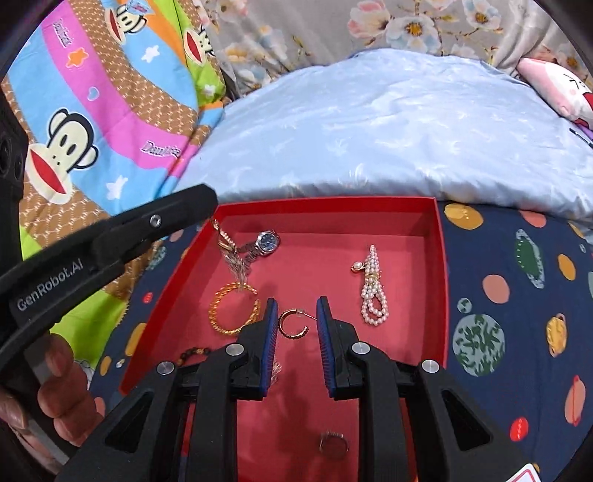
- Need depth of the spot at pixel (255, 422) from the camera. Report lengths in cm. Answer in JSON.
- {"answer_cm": 14.4}
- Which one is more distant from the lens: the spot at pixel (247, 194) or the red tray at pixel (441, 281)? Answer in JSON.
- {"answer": "spot at pixel (247, 194)"}
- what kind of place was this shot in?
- on a bed with patterned bedding
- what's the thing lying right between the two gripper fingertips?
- an open hoop, like an earring
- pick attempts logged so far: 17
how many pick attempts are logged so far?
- 17 attempts
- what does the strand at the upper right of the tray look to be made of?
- white pearl-like beads
